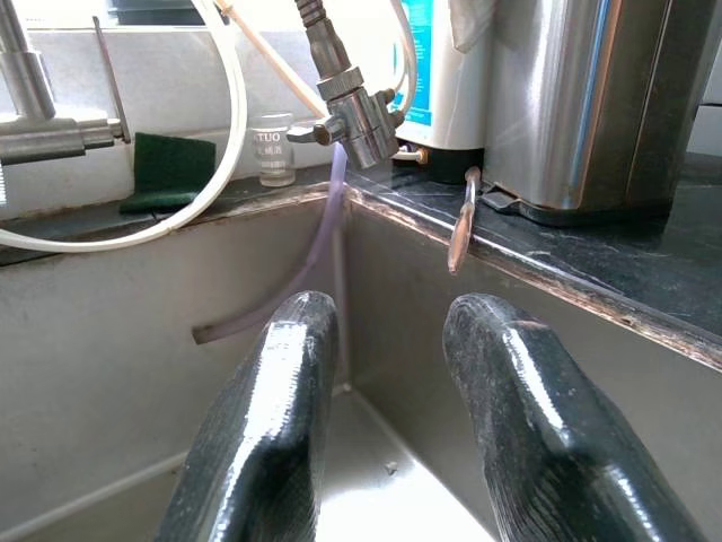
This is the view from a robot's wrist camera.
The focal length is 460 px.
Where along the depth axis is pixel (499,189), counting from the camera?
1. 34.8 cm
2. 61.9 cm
1.
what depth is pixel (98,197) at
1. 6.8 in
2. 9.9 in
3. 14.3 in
3.
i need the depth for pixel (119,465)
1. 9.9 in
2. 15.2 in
2.
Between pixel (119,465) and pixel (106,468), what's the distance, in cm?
0.9 cm
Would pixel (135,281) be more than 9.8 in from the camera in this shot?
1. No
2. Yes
2.
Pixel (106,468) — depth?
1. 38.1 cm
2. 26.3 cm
1.
